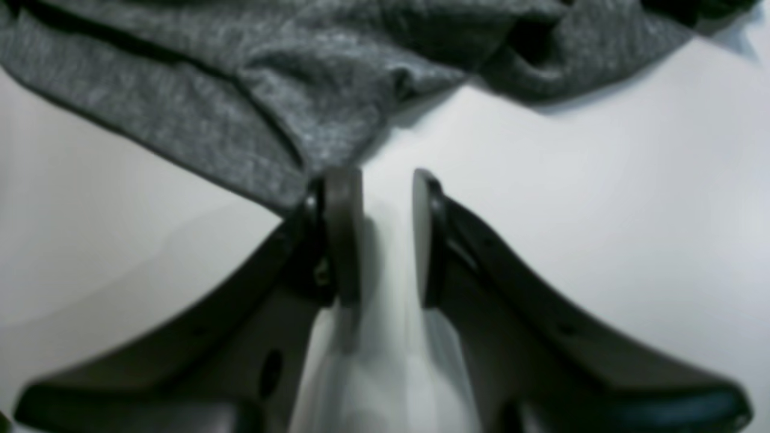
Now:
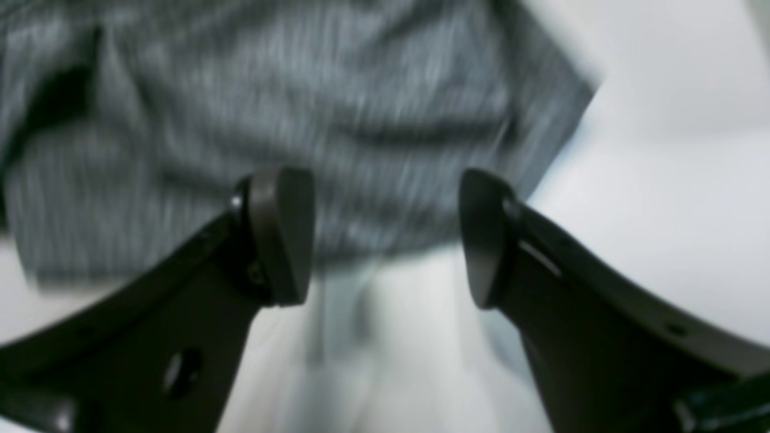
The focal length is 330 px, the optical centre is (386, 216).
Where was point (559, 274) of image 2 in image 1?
on the gripper
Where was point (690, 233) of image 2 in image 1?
out of view
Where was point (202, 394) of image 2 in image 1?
on the gripper
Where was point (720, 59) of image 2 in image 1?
out of view
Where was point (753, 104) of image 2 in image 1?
out of view
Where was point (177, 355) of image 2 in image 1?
on the gripper
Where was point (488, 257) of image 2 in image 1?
on the gripper
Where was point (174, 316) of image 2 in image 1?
on the gripper
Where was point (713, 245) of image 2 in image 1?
out of view
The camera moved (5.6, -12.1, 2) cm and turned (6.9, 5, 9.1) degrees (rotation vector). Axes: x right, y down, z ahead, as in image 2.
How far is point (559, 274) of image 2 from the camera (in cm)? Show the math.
In image 1: it moves with the camera, so can't triangulate
Depth by eye ≈ 6.7 cm
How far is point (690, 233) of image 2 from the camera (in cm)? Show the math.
In image 1: out of view, so can't triangulate
Depth by eye ≈ 15.5 cm
